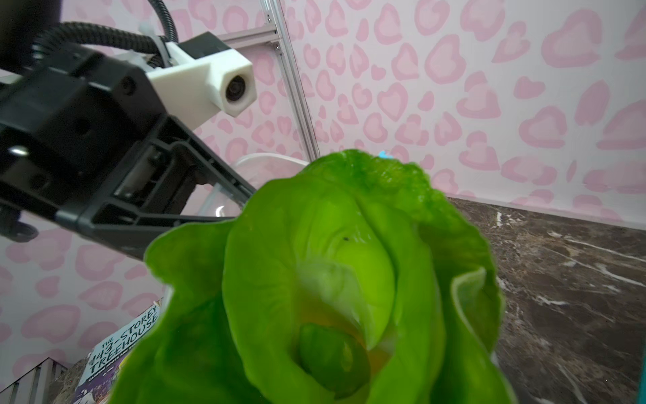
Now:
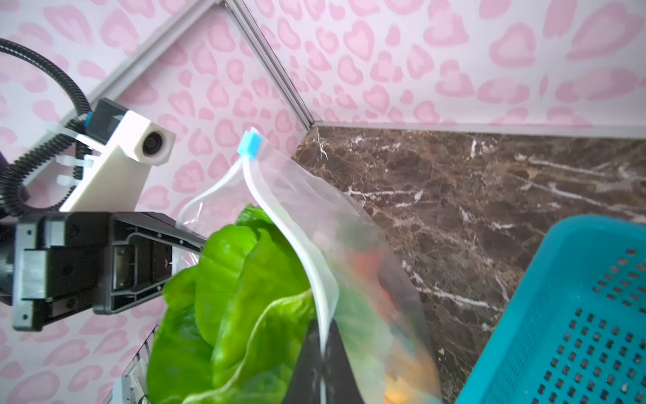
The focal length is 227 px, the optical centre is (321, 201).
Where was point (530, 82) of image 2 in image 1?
[558, 165]
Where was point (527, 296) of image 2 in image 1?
out of view
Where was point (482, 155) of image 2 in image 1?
[510, 225]
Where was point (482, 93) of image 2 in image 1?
[507, 169]
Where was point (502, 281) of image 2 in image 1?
[570, 373]
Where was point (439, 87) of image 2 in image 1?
[463, 156]
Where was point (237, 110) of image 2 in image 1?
[256, 135]
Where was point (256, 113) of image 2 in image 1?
[272, 145]
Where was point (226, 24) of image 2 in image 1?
[271, 62]
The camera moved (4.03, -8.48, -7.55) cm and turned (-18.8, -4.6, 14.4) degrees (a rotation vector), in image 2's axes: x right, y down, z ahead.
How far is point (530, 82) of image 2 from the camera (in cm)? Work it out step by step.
Same point in image 1: (558, 165)
Lens distortion: small, but non-square pixels can throw off triangulation
Estimated depth ≈ 36.3 cm
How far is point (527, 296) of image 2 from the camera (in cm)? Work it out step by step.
Same point in image 1: out of view, so can't triangulate
Estimated depth ≈ 20.6 cm
